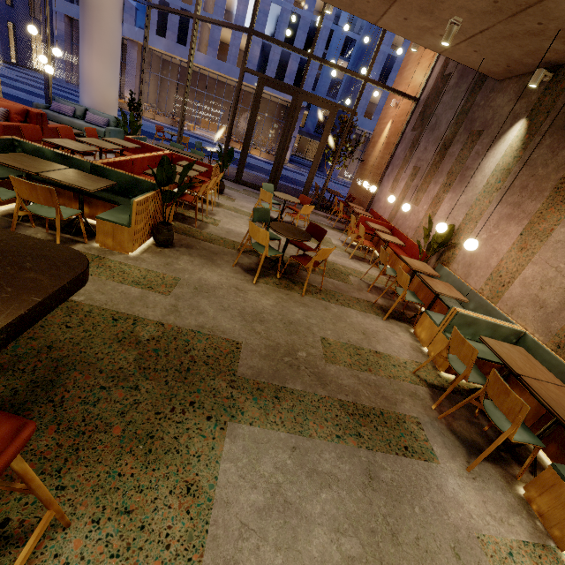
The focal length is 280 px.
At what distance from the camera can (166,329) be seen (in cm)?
298

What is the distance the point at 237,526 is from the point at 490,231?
6013mm

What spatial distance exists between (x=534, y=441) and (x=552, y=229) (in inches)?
129

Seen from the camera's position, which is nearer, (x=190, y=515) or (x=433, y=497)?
(x=190, y=515)

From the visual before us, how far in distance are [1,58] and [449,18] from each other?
44058 mm

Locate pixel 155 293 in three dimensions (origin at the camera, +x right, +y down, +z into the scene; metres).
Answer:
(-1.55, 0.14, 3.46)

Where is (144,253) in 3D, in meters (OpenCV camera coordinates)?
(-2.05, -0.42, 4.18)

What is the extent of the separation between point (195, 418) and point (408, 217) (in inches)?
317

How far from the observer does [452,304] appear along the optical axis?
527 centimetres

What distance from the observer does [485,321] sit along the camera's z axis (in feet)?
13.1

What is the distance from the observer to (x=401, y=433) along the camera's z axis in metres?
2.77

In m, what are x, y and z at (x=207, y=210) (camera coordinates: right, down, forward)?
(-1.74, -1.66, 6.50)

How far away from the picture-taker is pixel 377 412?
291 centimetres

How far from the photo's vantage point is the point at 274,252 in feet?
15.2

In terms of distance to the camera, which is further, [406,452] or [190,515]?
[406,452]

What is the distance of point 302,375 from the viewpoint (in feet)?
9.95

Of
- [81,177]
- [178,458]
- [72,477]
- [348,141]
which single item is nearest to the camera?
[72,477]

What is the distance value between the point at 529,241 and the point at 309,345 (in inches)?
158

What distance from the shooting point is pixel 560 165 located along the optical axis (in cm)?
437

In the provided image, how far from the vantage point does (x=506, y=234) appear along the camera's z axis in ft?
16.3

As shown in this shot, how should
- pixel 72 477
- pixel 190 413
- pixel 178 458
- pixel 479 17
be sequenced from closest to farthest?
pixel 72 477
pixel 178 458
pixel 190 413
pixel 479 17

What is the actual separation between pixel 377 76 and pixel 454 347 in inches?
1370

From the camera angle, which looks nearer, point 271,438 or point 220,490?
point 220,490
